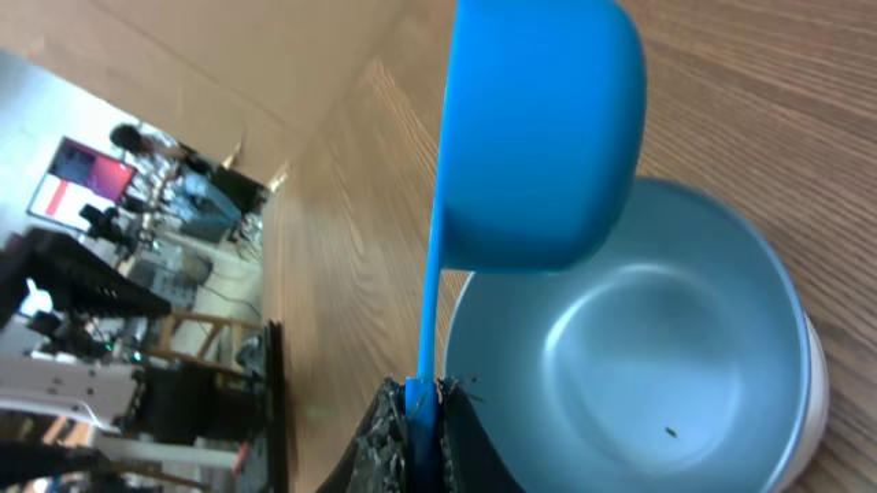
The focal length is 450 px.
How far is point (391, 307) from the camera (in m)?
0.494
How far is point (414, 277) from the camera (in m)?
0.484
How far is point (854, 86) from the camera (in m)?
0.253
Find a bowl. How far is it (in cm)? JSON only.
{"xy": [632, 355], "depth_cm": 24.8}
